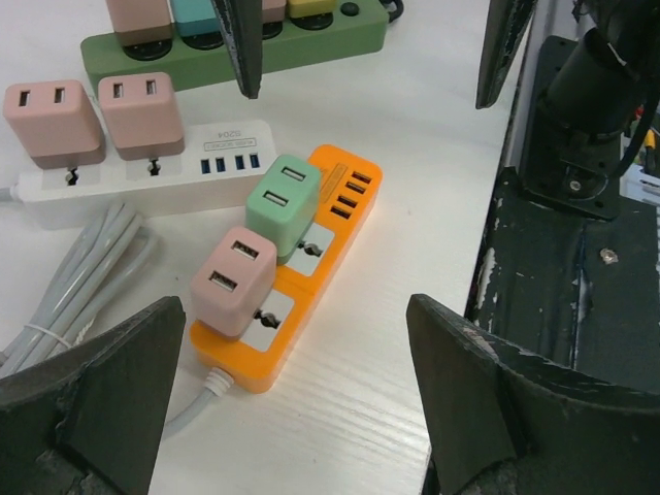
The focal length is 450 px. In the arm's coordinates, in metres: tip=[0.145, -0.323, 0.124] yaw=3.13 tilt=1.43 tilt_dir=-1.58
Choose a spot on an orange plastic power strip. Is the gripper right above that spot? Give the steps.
Orange plastic power strip: at (253, 356)
Going straight down, the gripper lands at: (289, 390)
Error right in the picture ≈ -0.019 m
Error up in the picture ≈ 0.009 m
Picture right, in the arm's axes = (cos(yaw), sin(yaw)) = (cos(3.13), sin(3.13)) = (-1.000, 0.012)
Picture up, in the arm's axes = (-sin(yaw), cos(yaw)) = (-0.012, -1.000)
Move = error right · picture right + error up · picture up = -0.019 · (-1.000, 0.012) + 0.009 · (-0.012, -1.000) = (0.019, -0.009) m
Target = tip + move = (0.145, -0.323) + (0.019, -0.009) = (0.164, -0.332) m
Distance to move = √(0.019² + (-0.009)²) = 0.021 m
Lined up (within 0.02 m)? 0.021 ≥ 0.02, so no
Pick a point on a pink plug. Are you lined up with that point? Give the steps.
Pink plug: at (231, 283)
Going straight down, the gripper lands at: (289, 390)
Error right in the picture ≈ -0.027 m
Error up in the picture ≈ 0.028 m
Picture right, in the arm's axes = (cos(yaw), sin(yaw)) = (cos(3.13), sin(3.13)) = (-1.000, 0.012)
Picture up, in the arm's axes = (-sin(yaw), cos(yaw)) = (-0.012, -1.000)
Move = error right · picture right + error up · picture up = -0.027 · (-1.000, 0.012) + 0.028 · (-0.012, -1.000) = (0.027, -0.028) m
Target = tip + move = (0.145, -0.323) + (0.027, -0.028) = (0.172, -0.351) m
Distance to move = √(0.027² + (-0.028)²) = 0.039 m
Lined up (within 0.02 m)? 0.039 ≥ 0.02, so no
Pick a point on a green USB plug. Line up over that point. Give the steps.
Green USB plug: at (283, 198)
Going straight down, the gripper lands at: (289, 390)
Error right in the picture ≈ -0.005 m
Error up in the picture ≈ 0.072 m
Picture right, in the arm's axes = (cos(yaw), sin(yaw)) = (cos(3.13), sin(3.13)) = (-1.000, 0.012)
Picture up, in the arm's axes = (-sin(yaw), cos(yaw)) = (-0.012, -1.000)
Move = error right · picture right + error up · picture up = -0.005 · (-1.000, 0.012) + 0.072 · (-0.012, -1.000) = (0.004, -0.072) m
Target = tip + move = (0.145, -0.323) + (0.004, -0.072) = (0.149, -0.395) m
Distance to move = √(0.004² + (-0.072)²) = 0.072 m
Lined up before moving (within 0.02 m)? 0.072 ≥ 0.02, so no
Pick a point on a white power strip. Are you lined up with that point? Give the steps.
White power strip: at (204, 179)
Going straight down, the gripper lands at: (289, 390)
Error right in the picture ≈ -0.054 m
Error up in the picture ≈ 0.118 m
Picture right, in the arm's axes = (cos(yaw), sin(yaw)) = (cos(3.13), sin(3.13)) = (-1.000, 0.012)
Picture up, in the arm's axes = (-sin(yaw), cos(yaw)) = (-0.012, -1.000)
Move = error right · picture right + error up · picture up = -0.054 · (-1.000, 0.012) + 0.118 · (-0.012, -1.000) = (0.053, -0.119) m
Target = tip + move = (0.145, -0.323) + (0.053, -0.119) = (0.198, -0.442) m
Distance to move = √(0.053² + (-0.119)²) = 0.130 m
Lined up (within 0.02 m)? 0.130 ≥ 0.02, so no
